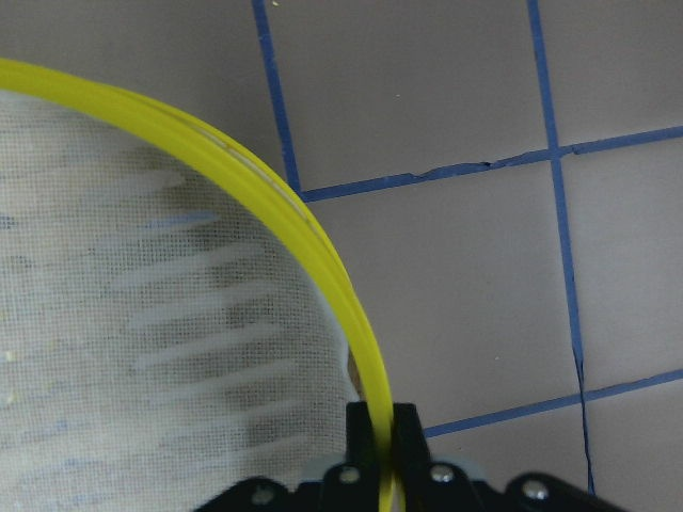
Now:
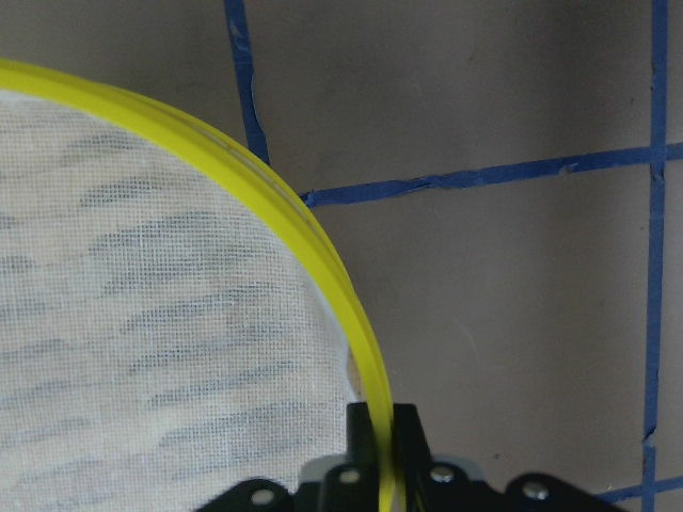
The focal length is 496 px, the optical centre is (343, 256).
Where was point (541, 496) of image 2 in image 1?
on the gripper
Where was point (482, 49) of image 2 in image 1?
hidden
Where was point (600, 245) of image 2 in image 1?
hidden
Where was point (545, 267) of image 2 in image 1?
hidden
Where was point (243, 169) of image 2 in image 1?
moved
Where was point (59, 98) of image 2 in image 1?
moved
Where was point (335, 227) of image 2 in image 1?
hidden
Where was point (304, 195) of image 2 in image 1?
hidden
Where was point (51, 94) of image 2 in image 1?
moved
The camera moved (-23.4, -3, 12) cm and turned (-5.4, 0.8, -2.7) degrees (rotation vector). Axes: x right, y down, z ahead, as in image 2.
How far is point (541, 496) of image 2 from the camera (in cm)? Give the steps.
Match in image 1: it moves with the camera, so can't triangulate
Depth ≈ 10.2 cm
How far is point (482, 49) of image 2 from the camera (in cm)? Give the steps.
Match in image 1: hidden, so can't triangulate
Depth ≈ 27.3 cm
